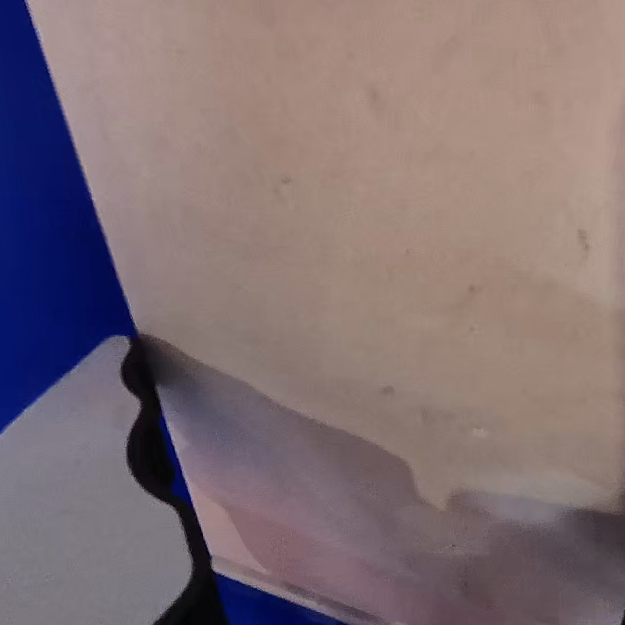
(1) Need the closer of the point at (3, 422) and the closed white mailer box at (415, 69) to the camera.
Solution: closed white mailer box at (415, 69)
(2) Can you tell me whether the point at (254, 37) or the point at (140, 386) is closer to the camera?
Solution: point at (254, 37)
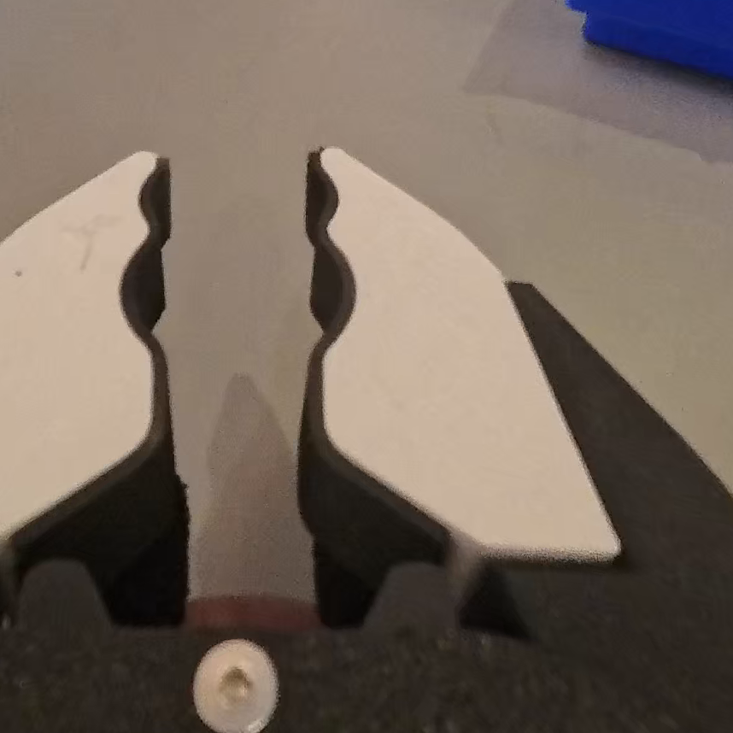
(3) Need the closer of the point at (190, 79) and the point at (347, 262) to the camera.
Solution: point at (347, 262)
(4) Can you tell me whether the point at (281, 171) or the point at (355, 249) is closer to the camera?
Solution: point at (355, 249)
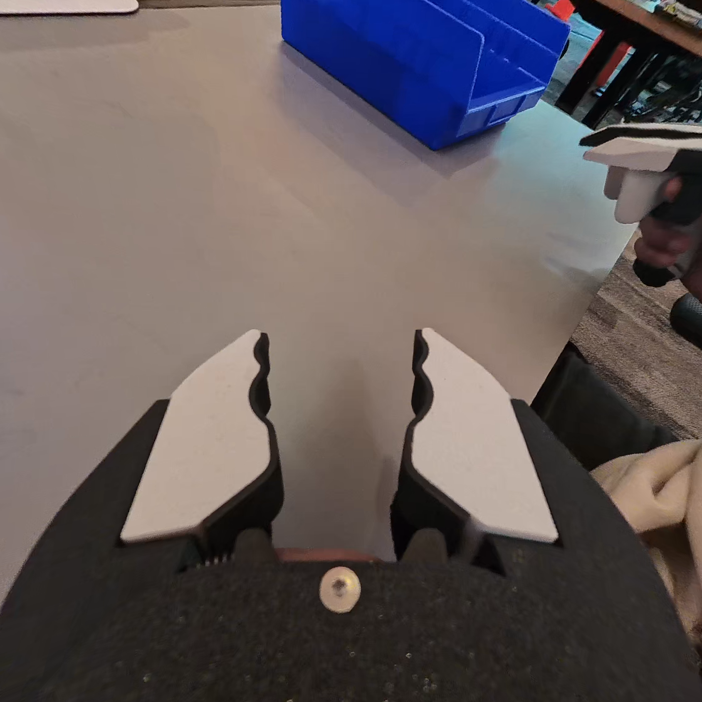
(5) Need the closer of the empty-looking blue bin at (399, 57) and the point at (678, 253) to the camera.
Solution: point at (678, 253)
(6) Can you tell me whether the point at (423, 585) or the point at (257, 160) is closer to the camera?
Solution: point at (423, 585)
